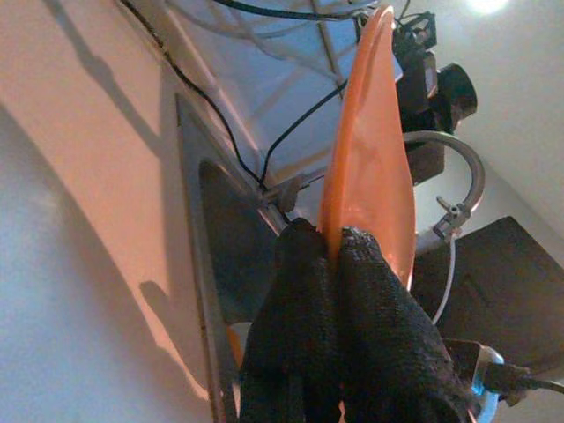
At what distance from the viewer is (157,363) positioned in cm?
17.5

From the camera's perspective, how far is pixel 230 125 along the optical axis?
560mm

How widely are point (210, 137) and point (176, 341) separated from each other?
12.96 inches

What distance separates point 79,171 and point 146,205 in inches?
2.20

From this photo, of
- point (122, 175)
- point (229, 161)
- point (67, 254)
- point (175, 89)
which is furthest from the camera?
point (229, 161)

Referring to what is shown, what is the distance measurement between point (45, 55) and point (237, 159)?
385 millimetres

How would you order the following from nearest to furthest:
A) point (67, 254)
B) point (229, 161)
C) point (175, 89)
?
point (67, 254) < point (175, 89) < point (229, 161)

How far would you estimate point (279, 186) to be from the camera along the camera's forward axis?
0.597 metres

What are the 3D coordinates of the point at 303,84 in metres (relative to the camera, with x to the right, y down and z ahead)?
(0.029, -0.196, 0.539)

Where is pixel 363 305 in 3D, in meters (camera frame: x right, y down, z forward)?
(0.014, 0.017, 0.065)

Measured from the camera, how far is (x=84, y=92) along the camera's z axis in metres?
0.233

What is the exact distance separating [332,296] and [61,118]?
194 mm

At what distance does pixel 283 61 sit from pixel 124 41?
0.229 metres

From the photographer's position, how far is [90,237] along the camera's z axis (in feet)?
0.563

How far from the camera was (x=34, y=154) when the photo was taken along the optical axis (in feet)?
0.535

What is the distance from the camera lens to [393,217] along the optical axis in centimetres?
19.1

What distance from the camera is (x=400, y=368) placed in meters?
0.056

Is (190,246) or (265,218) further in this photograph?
(265,218)

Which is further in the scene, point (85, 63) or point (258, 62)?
point (258, 62)

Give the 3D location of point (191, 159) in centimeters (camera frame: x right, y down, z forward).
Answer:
(-9.3, -5.6, 36.3)

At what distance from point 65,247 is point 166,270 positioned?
2.88 inches

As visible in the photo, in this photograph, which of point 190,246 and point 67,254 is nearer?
point 67,254

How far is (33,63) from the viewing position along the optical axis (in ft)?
0.638
